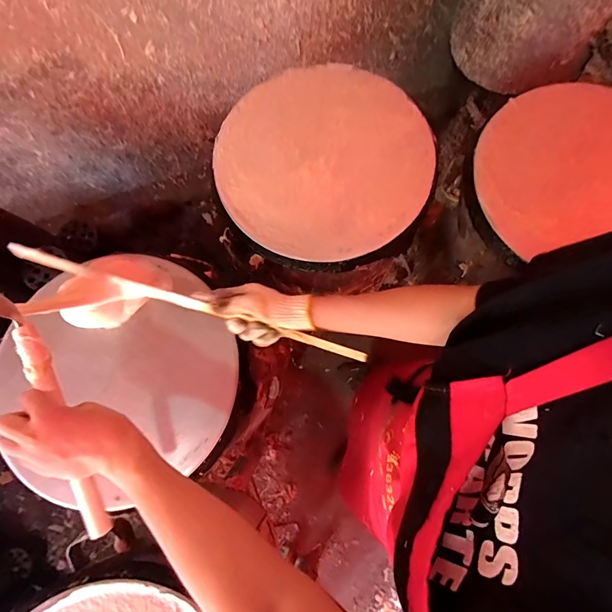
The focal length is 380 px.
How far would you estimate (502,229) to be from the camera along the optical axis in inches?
24.41

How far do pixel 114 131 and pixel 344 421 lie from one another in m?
1.25

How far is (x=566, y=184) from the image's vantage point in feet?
2.03

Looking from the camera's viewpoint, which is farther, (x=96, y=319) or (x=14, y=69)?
(x=14, y=69)

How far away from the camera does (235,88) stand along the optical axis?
1.14 metres

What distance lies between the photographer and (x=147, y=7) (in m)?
0.85

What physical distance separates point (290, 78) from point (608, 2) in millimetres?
726

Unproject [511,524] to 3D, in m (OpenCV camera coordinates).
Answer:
(0.126, 0.134, 0.228)

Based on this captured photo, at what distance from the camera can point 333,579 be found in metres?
1.25

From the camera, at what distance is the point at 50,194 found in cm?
131.5

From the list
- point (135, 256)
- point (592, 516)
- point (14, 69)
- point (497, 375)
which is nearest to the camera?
point (592, 516)

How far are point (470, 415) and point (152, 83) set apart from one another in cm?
115.1

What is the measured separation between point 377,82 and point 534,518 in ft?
2.26

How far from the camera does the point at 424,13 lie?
3.652 feet

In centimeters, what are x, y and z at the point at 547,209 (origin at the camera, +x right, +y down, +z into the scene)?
(40.6, -16.3, 61.7)

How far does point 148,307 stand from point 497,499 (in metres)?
0.53

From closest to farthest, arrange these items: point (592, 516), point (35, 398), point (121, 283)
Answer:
point (592, 516)
point (35, 398)
point (121, 283)

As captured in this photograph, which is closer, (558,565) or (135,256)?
(558,565)

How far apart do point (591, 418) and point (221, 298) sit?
0.43 metres

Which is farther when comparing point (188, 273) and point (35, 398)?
point (188, 273)

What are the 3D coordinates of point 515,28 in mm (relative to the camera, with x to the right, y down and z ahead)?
(488, -644, 853)

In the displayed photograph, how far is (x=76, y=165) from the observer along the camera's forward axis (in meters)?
1.22

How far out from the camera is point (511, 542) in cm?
22.4
